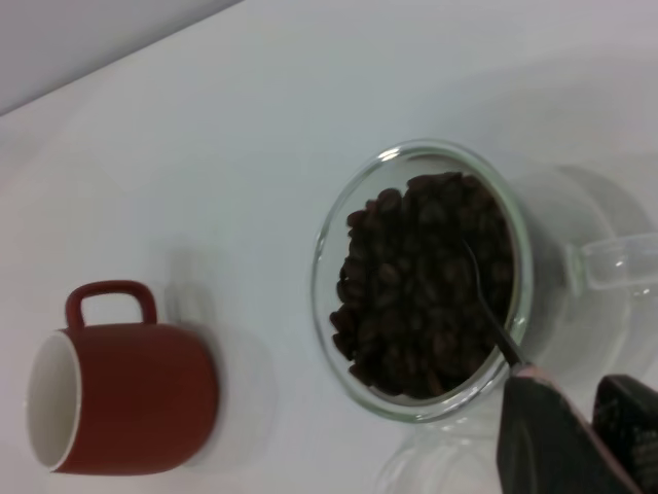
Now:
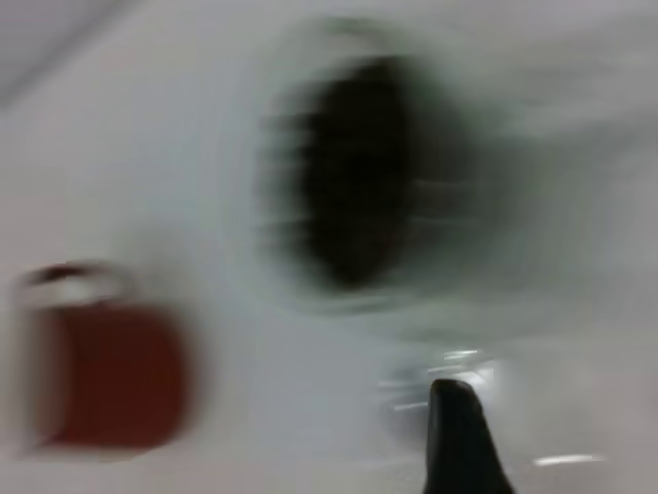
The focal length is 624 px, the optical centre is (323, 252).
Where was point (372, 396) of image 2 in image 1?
[401, 457]
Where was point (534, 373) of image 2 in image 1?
hidden
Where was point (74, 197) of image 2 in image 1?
[113, 207]
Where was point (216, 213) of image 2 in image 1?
[256, 252]
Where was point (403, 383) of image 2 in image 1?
[432, 451]
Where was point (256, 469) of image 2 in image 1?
out of view
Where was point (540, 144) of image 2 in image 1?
[581, 254]
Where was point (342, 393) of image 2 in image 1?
[372, 448]
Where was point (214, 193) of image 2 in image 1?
[255, 233]
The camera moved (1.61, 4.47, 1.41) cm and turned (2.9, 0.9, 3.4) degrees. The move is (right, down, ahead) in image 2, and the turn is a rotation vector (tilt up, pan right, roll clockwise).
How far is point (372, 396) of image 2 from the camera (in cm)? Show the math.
Match in image 1: (401, 457)
Lens distortion: small
Corrected for the turn = (401, 457) rotated by (-2.9, -0.9, -3.4) degrees = (406, 487)
Shift in y = 487 - 396 = 91 px
Pixels from centre = 487 - 252 = 235 px
Depth = (focal length · move down - pixels from centre · move ahead) / shift = (624 · 4.47 - 235 · 1.41) / 91 = (2789.28 - 331.35) / 91 = 2457.93 / 91 = 27.0 cm
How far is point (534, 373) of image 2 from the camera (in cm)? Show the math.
Match in image 1: hidden, so can't triangulate
Estimated depth ≈ 22.0 cm
